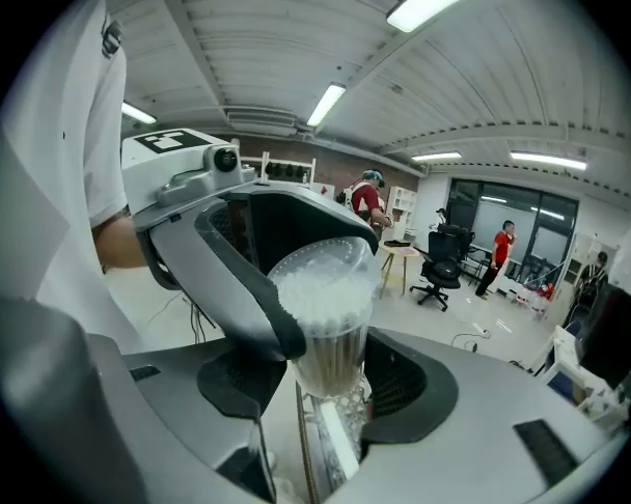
### What depth would a depth sensor at the camera report for the spot at pixel column 296, row 163?
3.00 m

### Ranking the spot at pixel column 344, row 121 and the spot at pixel column 416, row 225 by distance from the camera, which comes out farther?
The spot at pixel column 416, row 225

### Is the spot at pixel column 323, row 165 less than 6 m out from the lens?
Yes

### What distance is the spot at pixel column 420, row 281 from the camera at?
2.51 m

### Which object has the greater depth, the spot at pixel column 447, row 231 or the spot at pixel column 408, row 188?
The spot at pixel column 408, row 188

